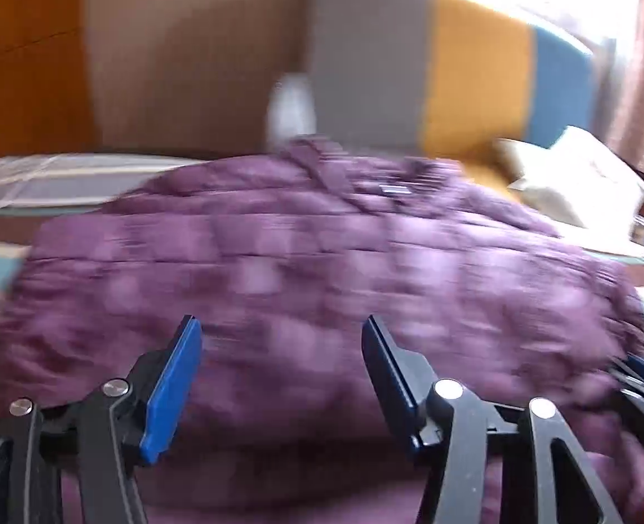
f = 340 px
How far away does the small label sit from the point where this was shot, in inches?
10.0 in
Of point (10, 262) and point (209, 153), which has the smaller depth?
point (10, 262)
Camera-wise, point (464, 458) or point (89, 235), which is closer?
point (464, 458)
